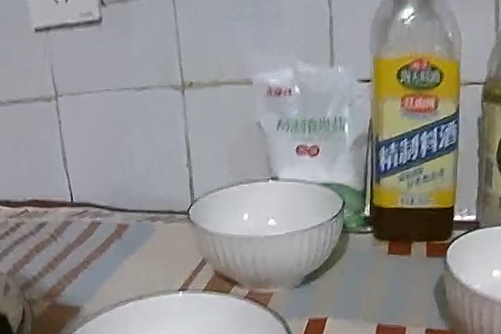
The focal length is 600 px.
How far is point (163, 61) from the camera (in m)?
0.580
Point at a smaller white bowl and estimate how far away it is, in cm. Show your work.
Location: (292, 242)
Edges: (198, 241), (342, 227)
Apparent size = √((342 − 198)² + (241 − 227)²) = 145 px
True size ≈ 10.3 cm
Depth = focal length × true size ÷ apparent size = 600 × 10.3 ÷ 145 = 42.6 cm
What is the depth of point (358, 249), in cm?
51.5
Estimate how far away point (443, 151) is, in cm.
48.8
